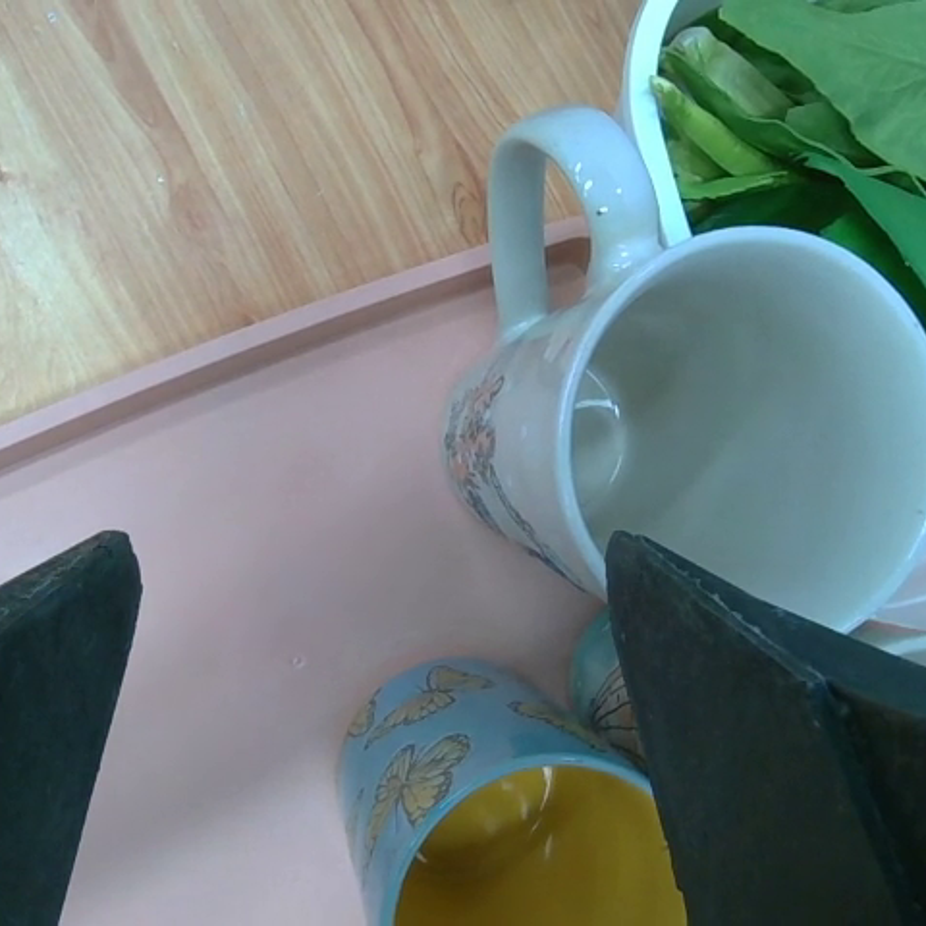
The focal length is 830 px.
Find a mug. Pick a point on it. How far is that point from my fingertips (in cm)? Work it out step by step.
Where the fingertips would meet: pixel (346, 559), depth ≈ 14.9 cm
Mug: pixel (708, 413), depth ≈ 26.0 cm
Ahead = object depth - fingertip depth = 26.0 - 14.9 = 11.1 cm
Right of the fingertips ≈ 10.9 cm
Down from the fingertips ≈ -3.2 cm
Straight-line distance = sqrt(ahead^2 + right^2 + down^2) = sqrt(11.1^2 + 10.9^2 + (-3.2)^2) = 15.9 cm
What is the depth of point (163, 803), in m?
0.295
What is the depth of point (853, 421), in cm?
20.2
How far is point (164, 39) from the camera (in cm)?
30.5
